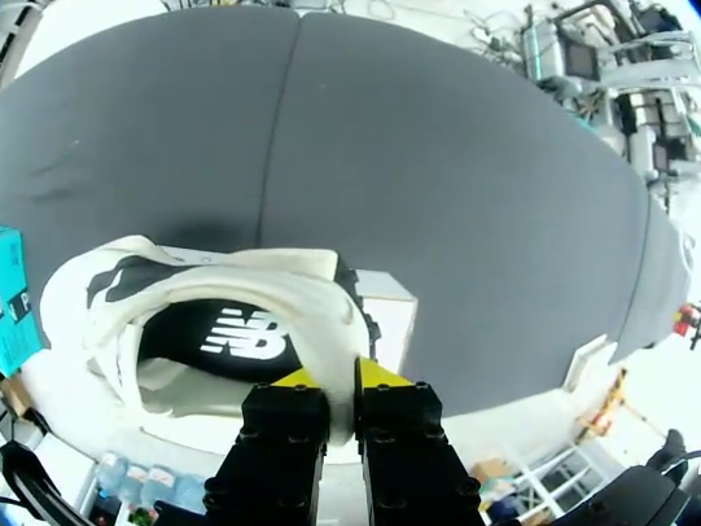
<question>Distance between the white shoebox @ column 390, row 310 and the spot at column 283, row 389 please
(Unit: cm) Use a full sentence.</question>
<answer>The spot at column 283, row 389 lies at a distance from the white shoebox @ column 390, row 310 of about 20.9 cm.</answer>
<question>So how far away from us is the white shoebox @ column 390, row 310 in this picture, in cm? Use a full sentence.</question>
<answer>The camera is separated from the white shoebox @ column 390, row 310 by 28.7 cm.</answer>
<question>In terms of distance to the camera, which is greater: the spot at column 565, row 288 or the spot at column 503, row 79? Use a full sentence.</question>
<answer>Of the spot at column 565, row 288 and the spot at column 503, row 79, the one with the larger depth is the spot at column 565, row 288.</answer>
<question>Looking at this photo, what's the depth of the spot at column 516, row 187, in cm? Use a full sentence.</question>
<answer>Looking through the camera, the spot at column 516, row 187 is about 39.3 cm away.</answer>
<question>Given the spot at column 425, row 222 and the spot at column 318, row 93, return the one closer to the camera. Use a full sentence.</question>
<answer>Of the spot at column 425, row 222 and the spot at column 318, row 93, the camera is closer to the spot at column 318, row 93.</answer>
